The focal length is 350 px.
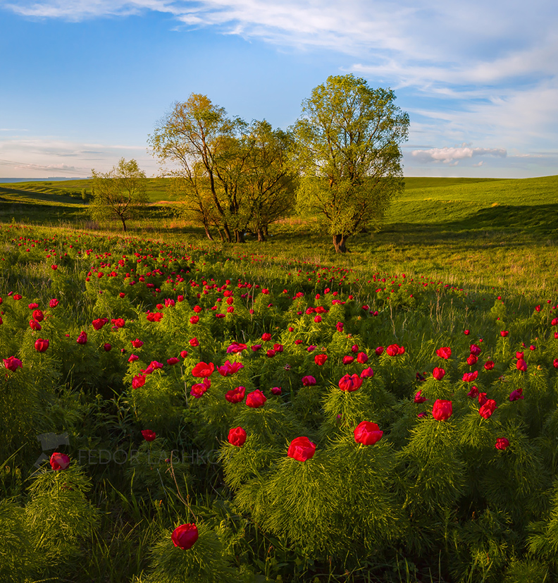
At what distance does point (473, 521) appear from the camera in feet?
6.55

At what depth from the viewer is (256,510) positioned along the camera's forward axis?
1765mm

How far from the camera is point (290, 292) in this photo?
24.5ft

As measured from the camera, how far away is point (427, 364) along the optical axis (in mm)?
4238

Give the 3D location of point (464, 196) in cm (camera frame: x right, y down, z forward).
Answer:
(2487, -1274, 4697)

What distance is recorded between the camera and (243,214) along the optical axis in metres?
26.2

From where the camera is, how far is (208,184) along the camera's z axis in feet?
87.6

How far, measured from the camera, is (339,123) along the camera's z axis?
69.5 feet

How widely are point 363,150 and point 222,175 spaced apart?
34.3ft

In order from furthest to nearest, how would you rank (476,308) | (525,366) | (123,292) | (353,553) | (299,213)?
(299,213)
(476,308)
(123,292)
(525,366)
(353,553)

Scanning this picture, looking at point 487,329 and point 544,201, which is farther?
point 544,201

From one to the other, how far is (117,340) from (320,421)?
225 centimetres

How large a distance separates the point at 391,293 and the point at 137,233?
25236 millimetres

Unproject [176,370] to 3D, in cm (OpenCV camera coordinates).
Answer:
(-100, 77, 343)

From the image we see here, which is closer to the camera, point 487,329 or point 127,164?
point 487,329

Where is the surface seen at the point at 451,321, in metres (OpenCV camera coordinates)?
(3.01, 0.53, 6.10)

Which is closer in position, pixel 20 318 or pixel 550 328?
pixel 20 318

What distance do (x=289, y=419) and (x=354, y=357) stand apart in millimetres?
1333

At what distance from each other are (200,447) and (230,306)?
2289mm

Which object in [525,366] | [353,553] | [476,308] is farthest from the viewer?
[476,308]

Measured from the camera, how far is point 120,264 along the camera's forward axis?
22.8 ft

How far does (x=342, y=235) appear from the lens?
75.9 ft

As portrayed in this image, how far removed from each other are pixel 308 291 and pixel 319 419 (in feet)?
16.5
